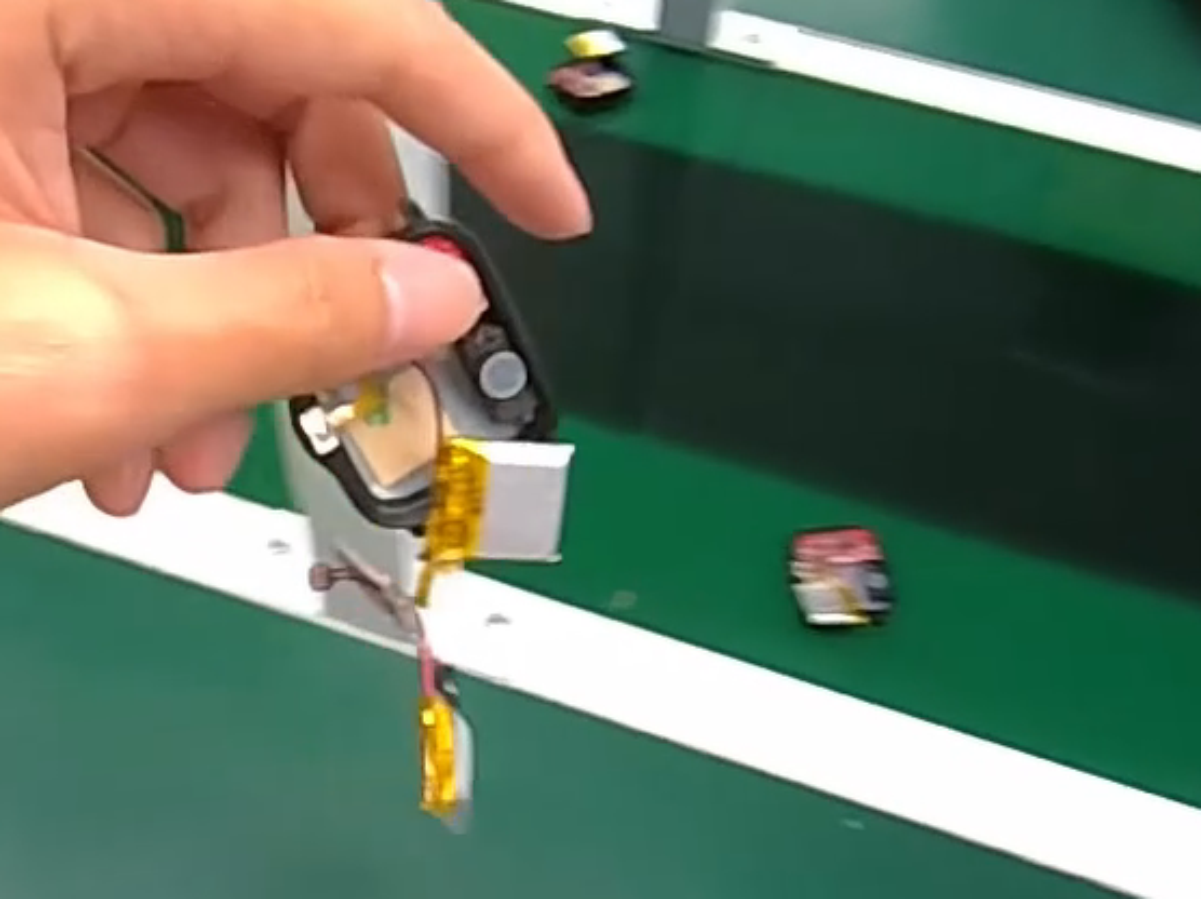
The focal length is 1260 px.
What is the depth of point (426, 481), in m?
0.197
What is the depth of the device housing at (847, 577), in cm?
51.0
